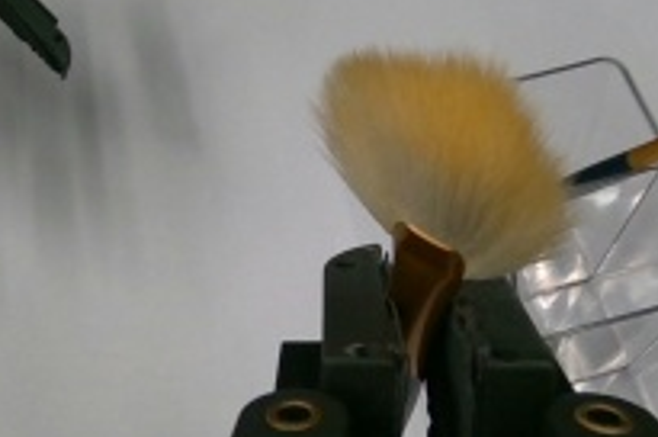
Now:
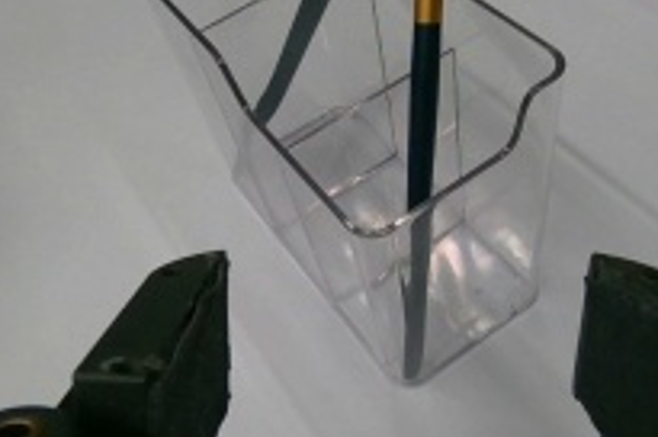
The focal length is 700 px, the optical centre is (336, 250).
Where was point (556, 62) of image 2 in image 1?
out of view
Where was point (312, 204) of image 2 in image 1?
hidden
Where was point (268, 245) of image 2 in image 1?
hidden
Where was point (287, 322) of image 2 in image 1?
hidden
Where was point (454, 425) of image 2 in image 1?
out of view
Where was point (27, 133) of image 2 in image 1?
[265, 102]
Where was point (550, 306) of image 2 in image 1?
out of view
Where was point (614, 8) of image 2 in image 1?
out of view
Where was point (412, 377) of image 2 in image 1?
out of view
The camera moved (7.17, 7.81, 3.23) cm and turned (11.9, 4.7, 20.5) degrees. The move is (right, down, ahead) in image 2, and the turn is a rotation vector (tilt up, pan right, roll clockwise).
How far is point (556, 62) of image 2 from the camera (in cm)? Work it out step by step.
In image 1: out of view, so can't triangulate
Depth ≈ 15.8 cm
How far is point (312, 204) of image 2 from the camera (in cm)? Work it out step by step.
In image 1: hidden, so can't triangulate
Depth ≈ 17.6 cm
